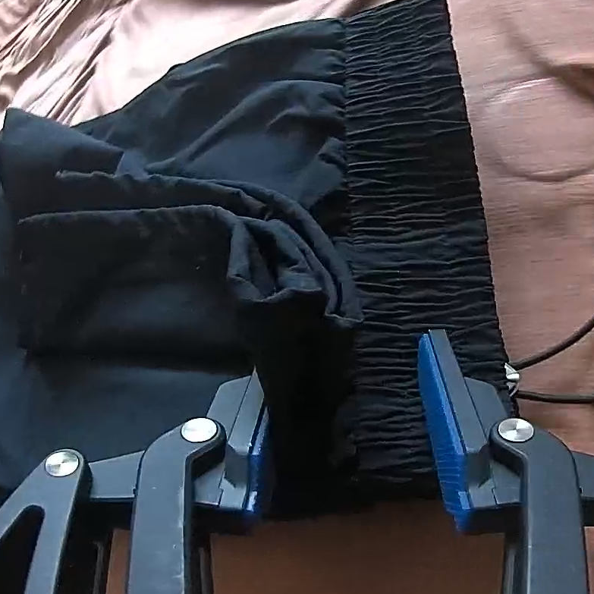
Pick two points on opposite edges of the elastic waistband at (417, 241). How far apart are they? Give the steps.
Physical size ≈ 3.9 cm
Endpoints: (350, 241), (488, 243)
Size in the image = sqrt((488 - 350)^2 + (243 - 241)^2) = 138 px
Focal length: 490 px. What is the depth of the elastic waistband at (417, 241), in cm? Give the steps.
Depth = focal length * physical size / size in the image = 490 * 3.9 / 138 = 13.8 cm
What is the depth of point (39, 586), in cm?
3.9
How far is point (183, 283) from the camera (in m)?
0.153
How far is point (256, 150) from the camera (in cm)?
17.3
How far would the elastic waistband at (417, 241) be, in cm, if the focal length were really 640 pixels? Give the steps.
Depth = focal length * physical size / size in the image = 640 * 3.9 / 138 = 18.1 cm
